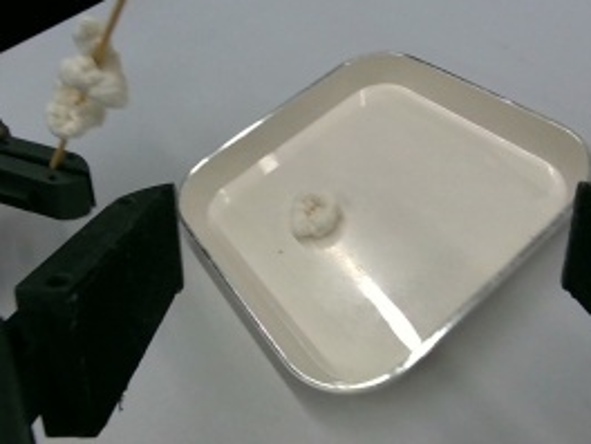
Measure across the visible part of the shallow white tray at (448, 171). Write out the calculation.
True span ≈ 15.2 cm
Edge pixels: (244, 318), (497, 96)
Span in pixels = sqrt((497 - 244)^2 + (318 - 96)^2) = 337 px
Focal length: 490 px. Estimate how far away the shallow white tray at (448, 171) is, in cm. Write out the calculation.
Depth = focal length * true span / span in pixels = 490 * 15.2 / 337 = 22.1 cm
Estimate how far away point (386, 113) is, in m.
0.27
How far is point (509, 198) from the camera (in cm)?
20.9
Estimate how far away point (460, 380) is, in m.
0.17
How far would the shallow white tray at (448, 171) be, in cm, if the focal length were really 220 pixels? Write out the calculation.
Depth = focal length * true span / span in pixels = 220 * 15.2 / 337 = 9.9 cm
